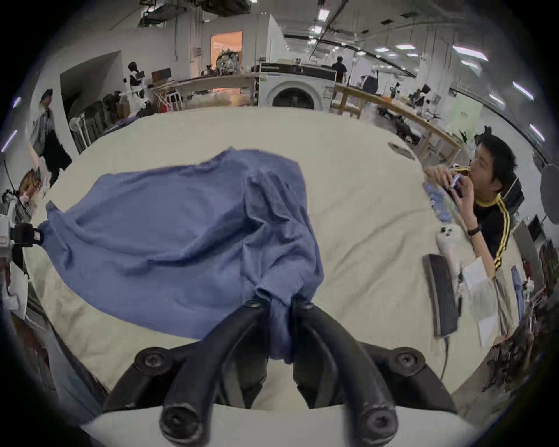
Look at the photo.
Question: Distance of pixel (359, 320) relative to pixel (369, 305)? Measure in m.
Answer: About 0.026 metres, straight-line.

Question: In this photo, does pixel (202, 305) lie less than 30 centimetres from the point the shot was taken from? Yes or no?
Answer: Yes.

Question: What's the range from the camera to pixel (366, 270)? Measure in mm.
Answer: That's 222 millimetres.

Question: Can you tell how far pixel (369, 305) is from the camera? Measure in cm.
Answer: 18.9 centimetres or so.

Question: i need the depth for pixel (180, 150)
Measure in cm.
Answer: I'd say 40.2 centimetres.

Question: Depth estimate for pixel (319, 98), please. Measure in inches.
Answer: That's 41.3 inches.

